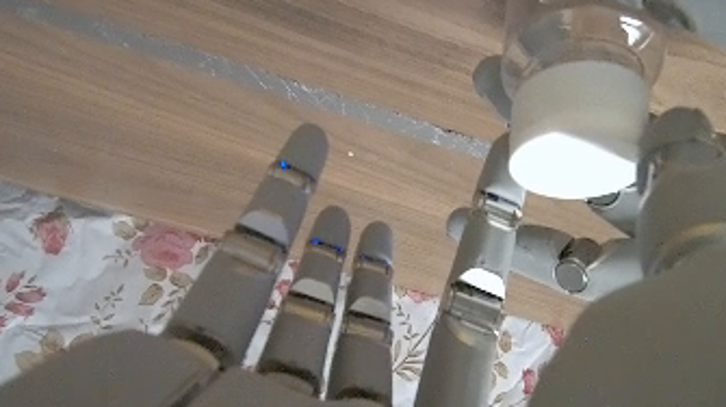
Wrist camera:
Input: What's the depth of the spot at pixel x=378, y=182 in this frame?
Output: 39.6 centimeters.
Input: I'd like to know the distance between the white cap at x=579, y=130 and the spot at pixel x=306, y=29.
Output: 19.4 centimeters.
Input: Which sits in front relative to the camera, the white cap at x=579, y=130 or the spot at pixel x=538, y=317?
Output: The white cap at x=579, y=130.
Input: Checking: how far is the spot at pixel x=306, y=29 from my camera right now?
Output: 29.1 centimeters.
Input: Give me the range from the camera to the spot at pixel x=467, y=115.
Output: 31.7 centimeters.
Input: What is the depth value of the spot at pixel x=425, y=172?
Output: 37.2 centimeters.
